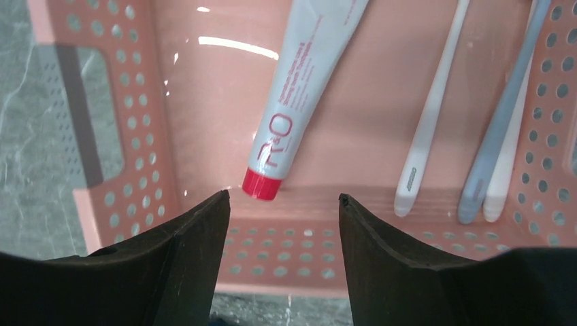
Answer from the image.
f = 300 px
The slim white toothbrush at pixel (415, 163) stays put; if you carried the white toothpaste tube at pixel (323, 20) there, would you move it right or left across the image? right
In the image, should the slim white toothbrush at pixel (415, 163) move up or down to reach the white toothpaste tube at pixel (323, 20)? up
